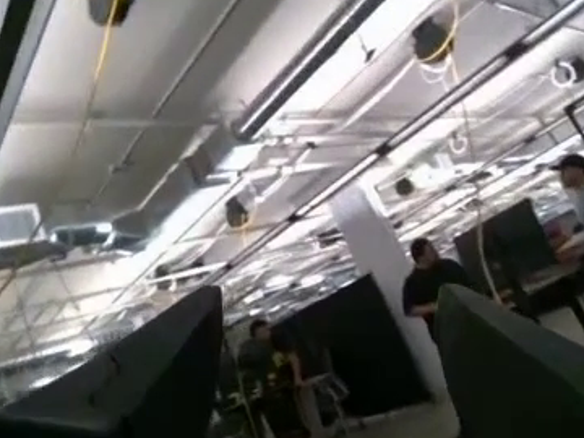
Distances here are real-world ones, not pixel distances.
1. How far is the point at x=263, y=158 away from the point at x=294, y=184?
It comes to 2 feet.
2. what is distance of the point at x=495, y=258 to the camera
I'd estimate 10 feet.
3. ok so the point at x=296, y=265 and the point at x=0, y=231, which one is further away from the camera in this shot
Farther: the point at x=296, y=265
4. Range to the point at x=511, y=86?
Its depth is about 15 feet.
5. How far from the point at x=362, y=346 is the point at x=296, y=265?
I'd say 3 feet.
